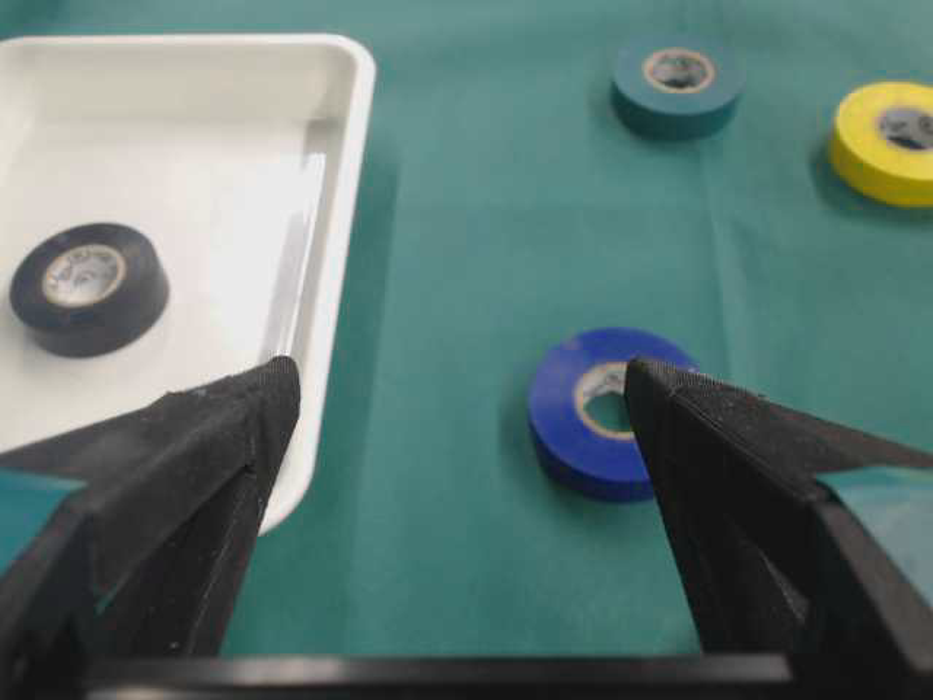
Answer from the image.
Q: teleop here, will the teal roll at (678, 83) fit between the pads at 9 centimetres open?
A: Yes
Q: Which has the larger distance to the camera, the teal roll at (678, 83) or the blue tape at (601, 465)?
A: The teal roll
